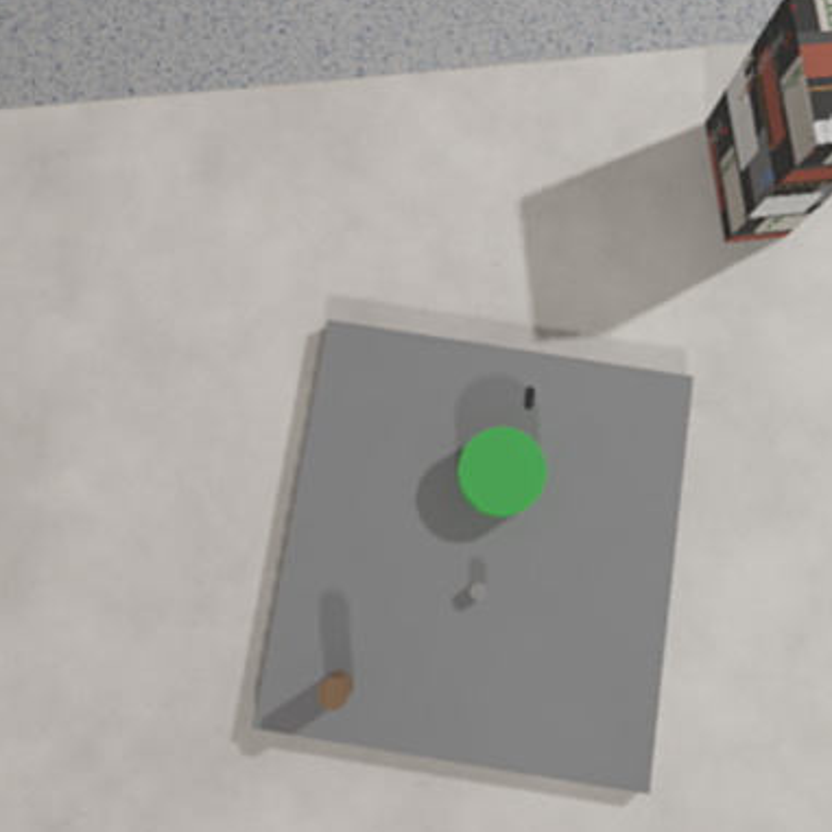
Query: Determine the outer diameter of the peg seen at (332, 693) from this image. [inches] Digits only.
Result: 0.5
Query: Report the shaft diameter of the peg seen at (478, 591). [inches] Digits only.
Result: 0.3
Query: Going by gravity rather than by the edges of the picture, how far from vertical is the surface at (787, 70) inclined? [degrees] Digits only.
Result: 0
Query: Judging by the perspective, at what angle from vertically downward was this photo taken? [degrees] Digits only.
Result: 8
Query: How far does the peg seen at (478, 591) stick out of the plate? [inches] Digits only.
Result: 0.4
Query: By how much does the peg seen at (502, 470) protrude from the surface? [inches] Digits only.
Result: 0.9
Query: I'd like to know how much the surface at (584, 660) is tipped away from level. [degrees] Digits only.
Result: 0
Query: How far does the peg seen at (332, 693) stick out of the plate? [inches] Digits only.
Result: 1.3
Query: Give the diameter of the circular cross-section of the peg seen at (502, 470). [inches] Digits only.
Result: 1.6
